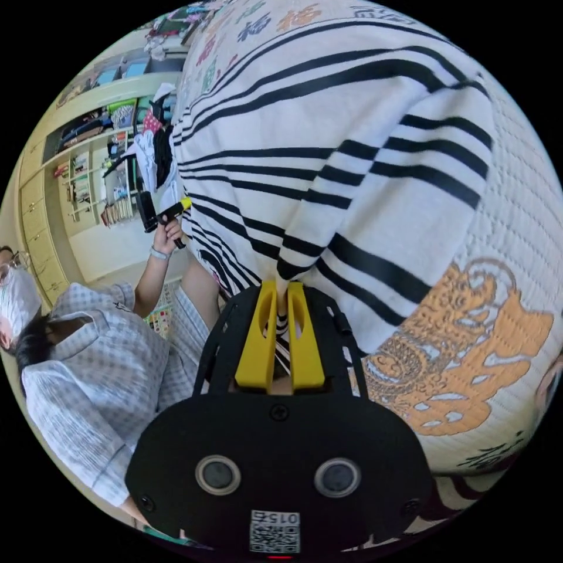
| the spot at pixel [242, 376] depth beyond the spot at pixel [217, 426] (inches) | 0.8 |
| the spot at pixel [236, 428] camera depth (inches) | 1.5 |
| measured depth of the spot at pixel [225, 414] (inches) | 1.7 |
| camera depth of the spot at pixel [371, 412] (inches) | 1.6 |
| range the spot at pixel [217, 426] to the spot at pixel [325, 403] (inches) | 1.4 |
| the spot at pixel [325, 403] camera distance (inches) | 1.8 |
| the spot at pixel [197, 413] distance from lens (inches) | 1.6 |
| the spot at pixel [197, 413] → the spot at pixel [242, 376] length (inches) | 0.9 |
